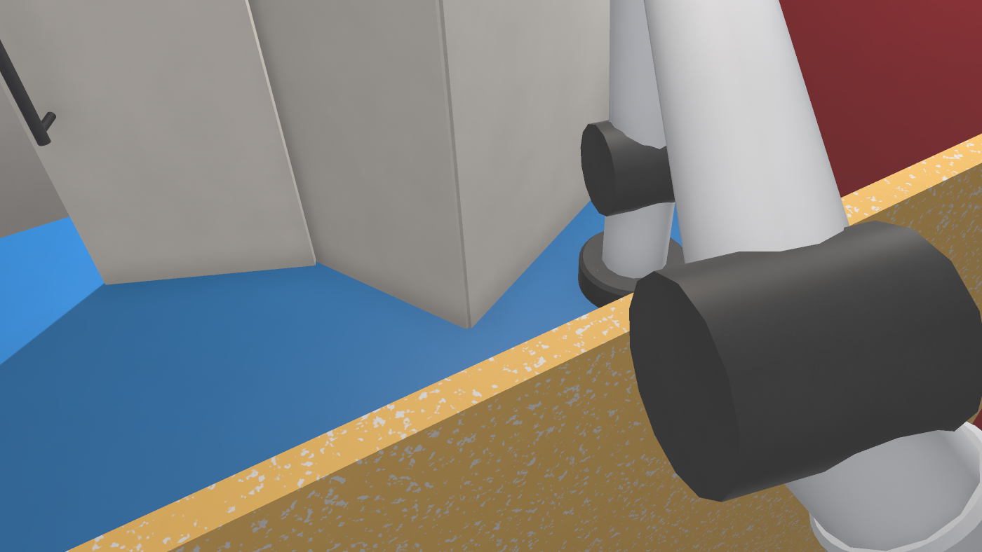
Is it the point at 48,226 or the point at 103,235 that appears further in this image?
the point at 48,226

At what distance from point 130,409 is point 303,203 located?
255mm

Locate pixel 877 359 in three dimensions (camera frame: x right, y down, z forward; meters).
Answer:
(0.123, 0.027, 0.238)

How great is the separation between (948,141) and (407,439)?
102.4cm

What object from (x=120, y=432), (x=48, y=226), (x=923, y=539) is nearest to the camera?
(x=923, y=539)

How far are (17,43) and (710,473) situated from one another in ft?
2.157

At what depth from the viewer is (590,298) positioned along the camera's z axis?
2.455 ft

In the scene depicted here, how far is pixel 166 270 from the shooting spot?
80.2 cm

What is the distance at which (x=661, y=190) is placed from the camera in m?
0.651

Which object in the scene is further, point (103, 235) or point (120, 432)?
point (103, 235)

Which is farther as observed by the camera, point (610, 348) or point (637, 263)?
point (637, 263)

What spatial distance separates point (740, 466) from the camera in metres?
0.236

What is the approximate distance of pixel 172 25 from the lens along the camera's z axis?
24.85 inches

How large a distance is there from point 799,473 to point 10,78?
656mm

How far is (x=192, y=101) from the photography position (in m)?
0.678

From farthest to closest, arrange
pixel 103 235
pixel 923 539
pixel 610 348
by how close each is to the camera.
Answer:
pixel 103 235 > pixel 610 348 > pixel 923 539

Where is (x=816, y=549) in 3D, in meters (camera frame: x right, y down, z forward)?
(0.332, 0.279, 0.762)

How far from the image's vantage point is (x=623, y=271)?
0.729 meters

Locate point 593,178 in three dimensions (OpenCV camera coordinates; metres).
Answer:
(0.094, -0.089, 0.686)

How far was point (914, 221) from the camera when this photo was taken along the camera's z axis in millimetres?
438

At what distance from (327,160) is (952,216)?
0.505m

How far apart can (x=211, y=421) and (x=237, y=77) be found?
308 millimetres

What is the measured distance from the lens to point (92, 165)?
711mm
